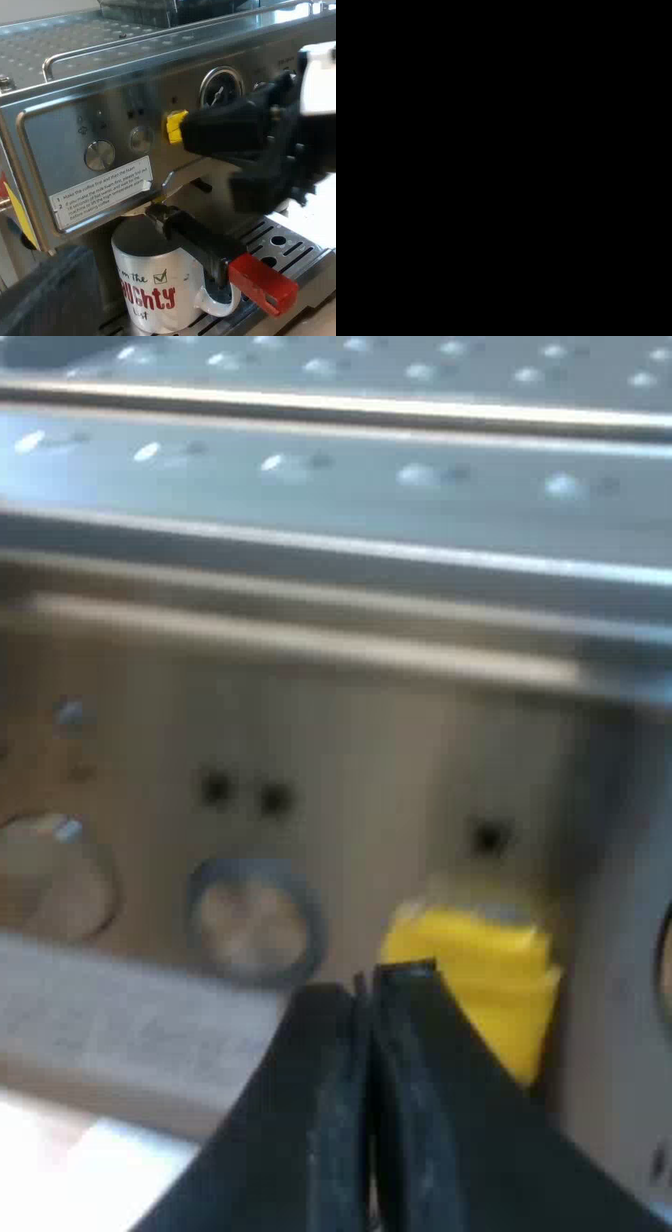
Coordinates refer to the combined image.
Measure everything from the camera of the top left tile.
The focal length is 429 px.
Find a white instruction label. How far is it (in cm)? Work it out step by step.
Position in the image: (103, 194)
Edges: (54, 214), (150, 173)
Span in the image = sqrt((150 - 54)^2 + (214 - 173)^2) = 104 px
Physical span ≈ 6.9 cm
Depth = focal length * physical span / span in the image = 429 * 6.9 / 104 = 28.5 cm
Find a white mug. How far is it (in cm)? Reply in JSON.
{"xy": [156, 286], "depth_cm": 38.8}
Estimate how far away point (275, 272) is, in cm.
28.1
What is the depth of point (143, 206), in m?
0.351
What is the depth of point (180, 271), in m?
0.391
